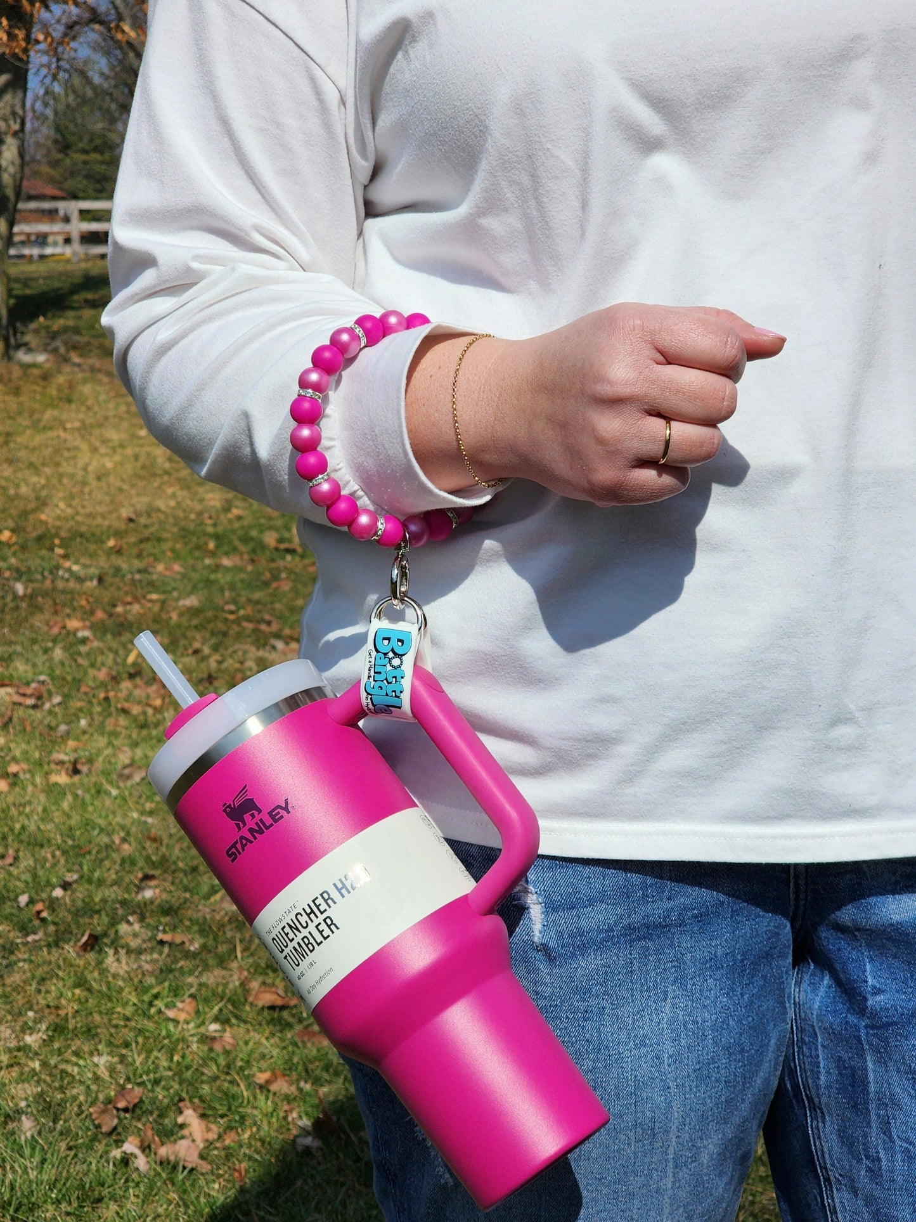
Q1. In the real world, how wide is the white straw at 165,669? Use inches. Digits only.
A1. 0.4

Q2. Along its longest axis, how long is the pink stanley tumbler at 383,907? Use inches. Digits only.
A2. 12.1

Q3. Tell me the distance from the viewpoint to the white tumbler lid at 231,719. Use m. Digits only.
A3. 0.835

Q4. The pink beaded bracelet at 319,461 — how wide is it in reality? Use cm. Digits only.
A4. 10.6

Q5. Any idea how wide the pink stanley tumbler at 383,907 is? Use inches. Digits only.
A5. 5.4

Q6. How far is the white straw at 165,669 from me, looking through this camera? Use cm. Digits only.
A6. 91.6

